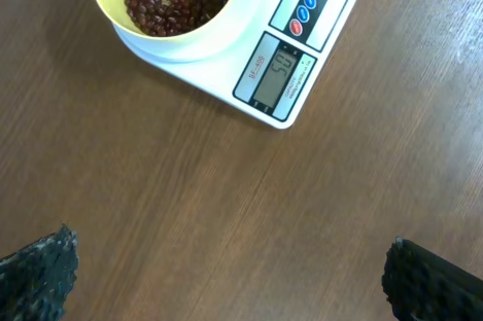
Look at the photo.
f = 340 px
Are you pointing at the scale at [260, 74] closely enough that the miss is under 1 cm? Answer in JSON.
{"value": false}

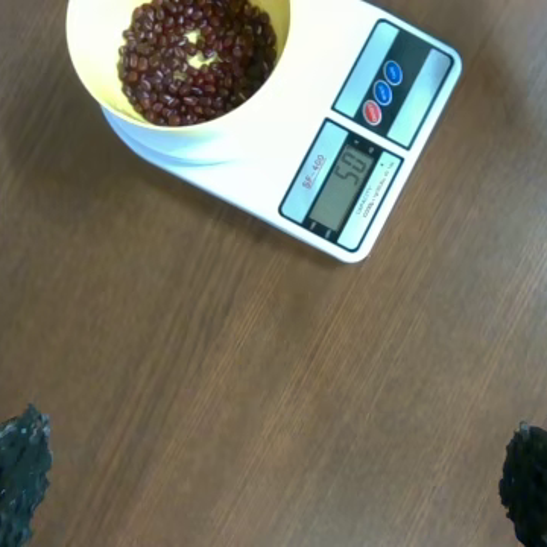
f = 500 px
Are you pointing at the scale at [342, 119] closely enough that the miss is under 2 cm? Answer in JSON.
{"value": false}

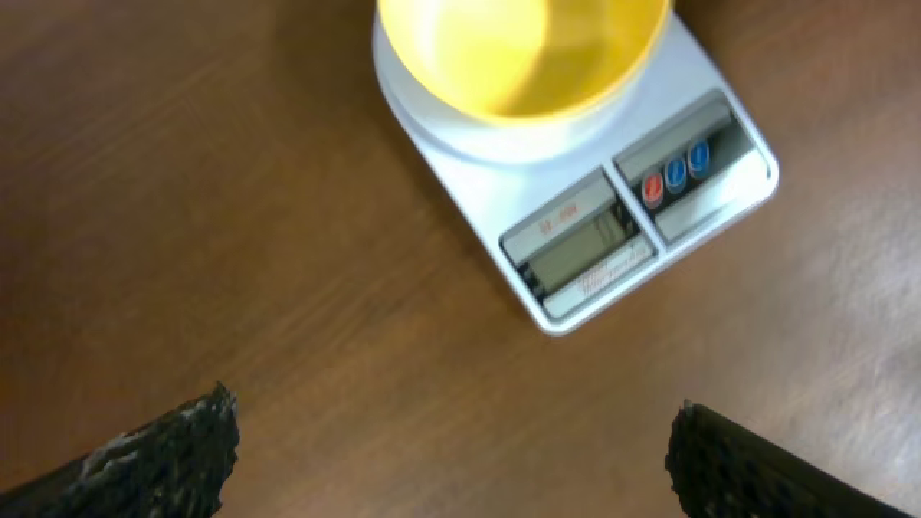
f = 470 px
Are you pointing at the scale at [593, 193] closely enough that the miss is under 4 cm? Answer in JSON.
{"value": false}

